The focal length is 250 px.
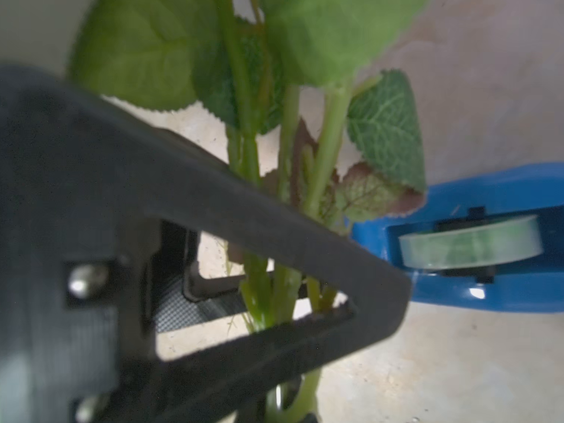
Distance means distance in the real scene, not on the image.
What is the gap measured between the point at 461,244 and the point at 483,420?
0.123 metres

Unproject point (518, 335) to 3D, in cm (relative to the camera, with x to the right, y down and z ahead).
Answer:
(12.8, 6.2, 13.5)

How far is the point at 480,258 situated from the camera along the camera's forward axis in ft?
0.302

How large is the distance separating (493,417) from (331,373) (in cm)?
9.4

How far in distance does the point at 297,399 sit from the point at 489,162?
5.79 inches

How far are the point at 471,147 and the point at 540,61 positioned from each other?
0.044 m

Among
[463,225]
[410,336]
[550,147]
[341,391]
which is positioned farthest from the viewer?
[341,391]

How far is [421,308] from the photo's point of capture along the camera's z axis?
0.509ft

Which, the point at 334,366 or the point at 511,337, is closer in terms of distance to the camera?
the point at 511,337

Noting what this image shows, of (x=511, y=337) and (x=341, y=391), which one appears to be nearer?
(x=511, y=337)

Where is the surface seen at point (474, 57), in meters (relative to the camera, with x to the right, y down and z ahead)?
(0.103, -0.077, 0.140)

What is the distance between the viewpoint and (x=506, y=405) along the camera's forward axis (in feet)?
0.452

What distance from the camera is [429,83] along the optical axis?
149 millimetres

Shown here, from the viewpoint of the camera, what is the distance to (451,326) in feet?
0.486

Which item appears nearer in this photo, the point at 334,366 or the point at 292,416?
the point at 292,416

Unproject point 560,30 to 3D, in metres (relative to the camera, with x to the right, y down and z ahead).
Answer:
(0.132, -0.080, 0.126)

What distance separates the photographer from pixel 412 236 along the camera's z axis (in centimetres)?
10.6

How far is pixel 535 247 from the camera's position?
0.091 meters

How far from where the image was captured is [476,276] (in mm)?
102

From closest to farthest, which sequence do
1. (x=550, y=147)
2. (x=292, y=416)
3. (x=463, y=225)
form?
(x=292, y=416), (x=463, y=225), (x=550, y=147)

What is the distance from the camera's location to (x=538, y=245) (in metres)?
0.092
